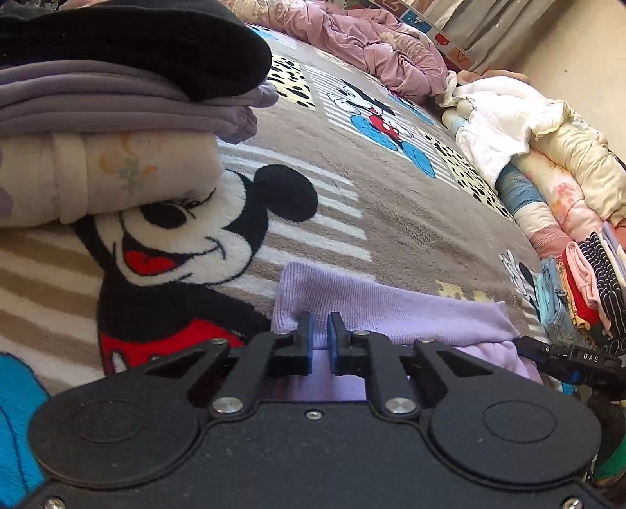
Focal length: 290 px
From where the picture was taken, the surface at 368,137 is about 430 mm away.
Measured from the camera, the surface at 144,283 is 129 mm away.
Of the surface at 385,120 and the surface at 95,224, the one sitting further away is the surface at 385,120.
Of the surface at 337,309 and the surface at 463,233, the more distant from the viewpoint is the surface at 463,233.
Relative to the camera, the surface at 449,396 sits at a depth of 62 mm.
